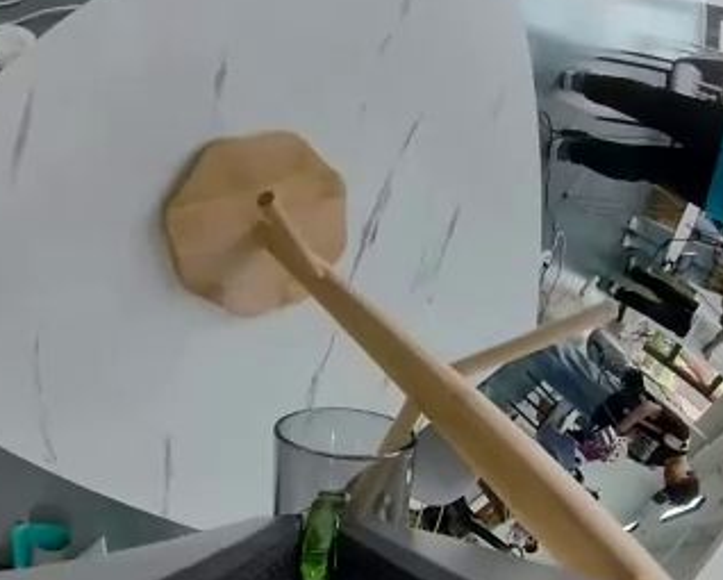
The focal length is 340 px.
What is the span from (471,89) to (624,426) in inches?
84.67

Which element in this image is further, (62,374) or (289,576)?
(62,374)

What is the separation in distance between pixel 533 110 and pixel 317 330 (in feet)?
1.187

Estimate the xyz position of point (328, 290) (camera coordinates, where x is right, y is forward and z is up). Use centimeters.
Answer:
(-2.0, 20.8, 0.0)

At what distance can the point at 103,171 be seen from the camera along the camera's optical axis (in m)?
0.200

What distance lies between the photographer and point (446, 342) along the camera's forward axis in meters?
0.516

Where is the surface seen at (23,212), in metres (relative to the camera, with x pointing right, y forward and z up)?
(-0.228, 0.176, 0.065)

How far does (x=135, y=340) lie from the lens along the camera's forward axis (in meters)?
0.262

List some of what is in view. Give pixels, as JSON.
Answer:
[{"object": "clear glass cup", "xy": [335, 465]}, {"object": "branch", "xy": [524, 346]}]

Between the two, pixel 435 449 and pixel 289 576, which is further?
pixel 435 449

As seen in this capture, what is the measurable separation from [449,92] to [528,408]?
349.1 centimetres

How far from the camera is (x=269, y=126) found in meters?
0.251

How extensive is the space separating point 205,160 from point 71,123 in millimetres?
96

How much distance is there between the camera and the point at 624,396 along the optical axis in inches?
66.86

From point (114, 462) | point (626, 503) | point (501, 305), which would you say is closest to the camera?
point (114, 462)

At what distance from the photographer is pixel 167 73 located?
0.647 ft

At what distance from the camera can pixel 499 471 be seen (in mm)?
108

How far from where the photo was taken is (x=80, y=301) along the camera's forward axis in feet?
0.730
